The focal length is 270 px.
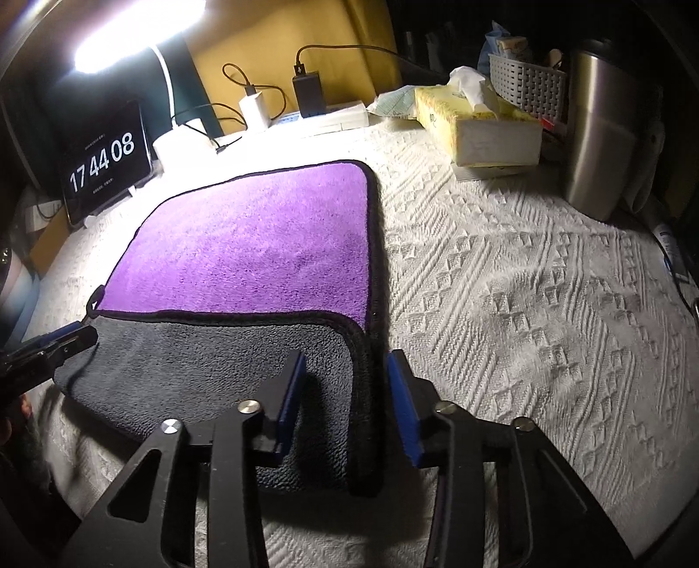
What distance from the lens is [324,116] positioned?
332 millimetres

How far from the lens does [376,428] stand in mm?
104

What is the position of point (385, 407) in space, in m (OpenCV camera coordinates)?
(0.019, 0.059, 0.119)

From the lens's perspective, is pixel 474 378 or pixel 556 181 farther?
pixel 556 181

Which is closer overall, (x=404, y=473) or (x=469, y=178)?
(x=404, y=473)

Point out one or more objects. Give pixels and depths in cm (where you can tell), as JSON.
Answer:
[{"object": "white knitted cloth", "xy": [524, 284], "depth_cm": 14.8}, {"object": "bright desk lamp", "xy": [130, 34]}]

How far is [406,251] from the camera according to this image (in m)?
0.183

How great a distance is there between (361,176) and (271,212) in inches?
3.62

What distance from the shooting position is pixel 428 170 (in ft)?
0.799

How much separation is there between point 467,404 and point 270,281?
143mm

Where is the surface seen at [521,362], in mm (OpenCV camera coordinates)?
(95, 42, 120)

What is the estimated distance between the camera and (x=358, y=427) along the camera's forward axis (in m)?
0.098

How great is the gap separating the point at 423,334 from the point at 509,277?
7.2 centimetres

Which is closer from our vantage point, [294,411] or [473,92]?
[294,411]

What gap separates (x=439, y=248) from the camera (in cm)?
17.8

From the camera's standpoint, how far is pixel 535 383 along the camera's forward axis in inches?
4.35

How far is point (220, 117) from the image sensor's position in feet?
1.253

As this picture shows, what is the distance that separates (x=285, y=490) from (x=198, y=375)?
0.084m
